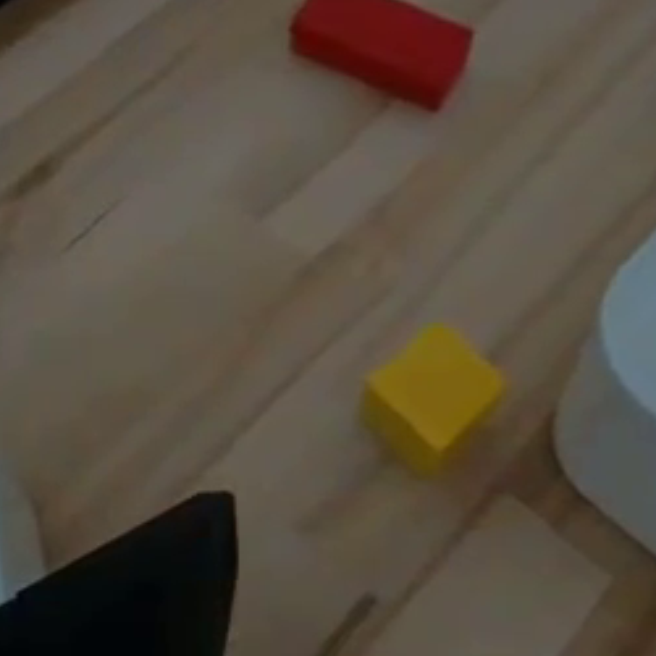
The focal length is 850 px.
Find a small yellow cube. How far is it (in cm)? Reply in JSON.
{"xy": [431, 394], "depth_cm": 23.9}
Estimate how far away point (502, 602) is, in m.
0.25
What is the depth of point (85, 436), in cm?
25.6
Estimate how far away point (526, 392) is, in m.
0.28
